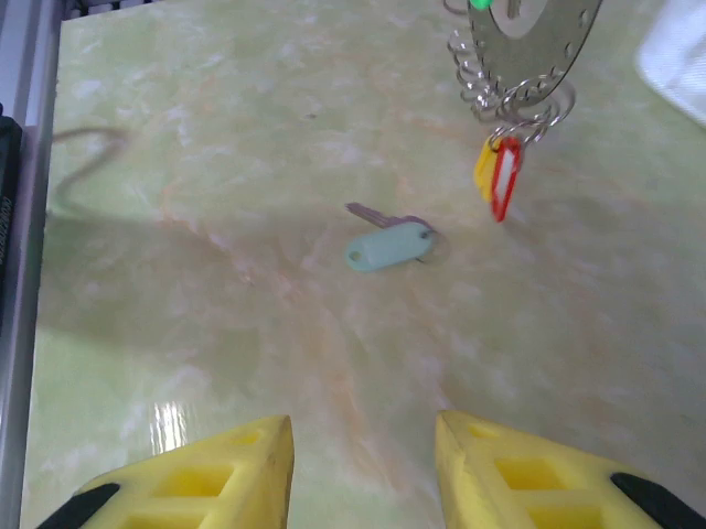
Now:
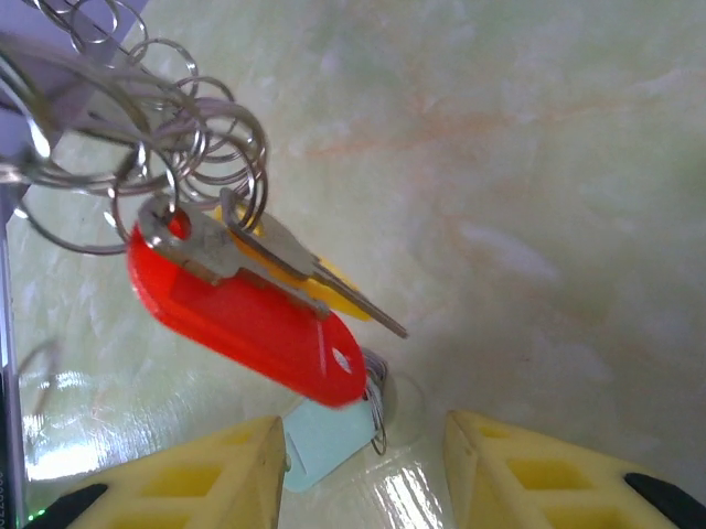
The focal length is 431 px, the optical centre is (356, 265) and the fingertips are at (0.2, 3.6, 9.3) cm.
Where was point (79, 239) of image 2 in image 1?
[178, 77]
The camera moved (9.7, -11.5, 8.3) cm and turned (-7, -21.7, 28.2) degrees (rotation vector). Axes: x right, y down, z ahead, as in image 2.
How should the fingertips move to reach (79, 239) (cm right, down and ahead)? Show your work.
Same point in image 1: (178, 77)
Lens distortion: small
Corrected for the turn = (178, 77) rotated by (7, 21.7, -28.2) degrees = (267, 102)
Shift in x = 267 − 79 = 188 px
Pixels from centre = 267 − 356 = -89 px
Depth = (focal length × move right − pixels from centre × move ahead) / shift = (431 × 9.7 − (-89) × 8.3) / 188 = (4180.7 − (-738.7)) / 188 = 4919.4 / 188 = 26.2 cm
Right of the camera ≈ -17.0 cm
Down from the camera ≈ -1.6 cm
Offset = (right, down, depth) − fingertips = (-17.0, -1.6, 26.2) − (0.2, 3.6, 9.3) = (-17.2, -5.2, 16.9) cm
Between the fingers? no
